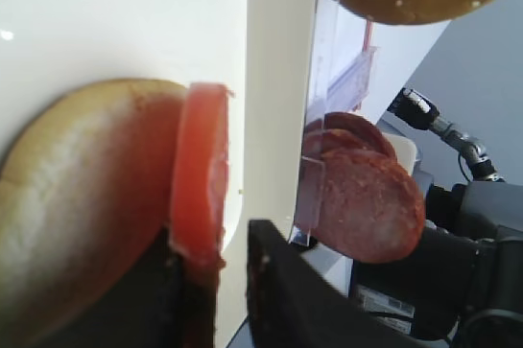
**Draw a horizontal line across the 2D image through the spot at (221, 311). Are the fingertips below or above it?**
Above.

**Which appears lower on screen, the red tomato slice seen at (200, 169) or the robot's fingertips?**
The robot's fingertips.

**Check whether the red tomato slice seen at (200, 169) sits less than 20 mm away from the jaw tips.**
No.

